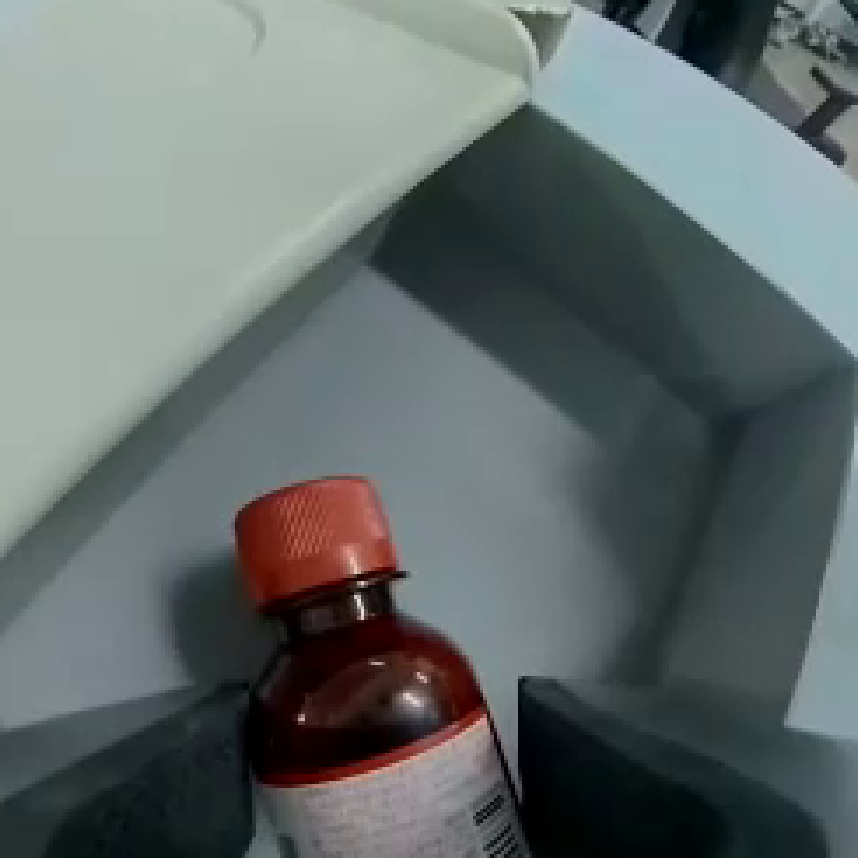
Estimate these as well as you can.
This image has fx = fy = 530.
The red cap — real length? Spell it out.
=> one inch
Guess how far the red cap is from the lens. Spell it out.
=> three inches
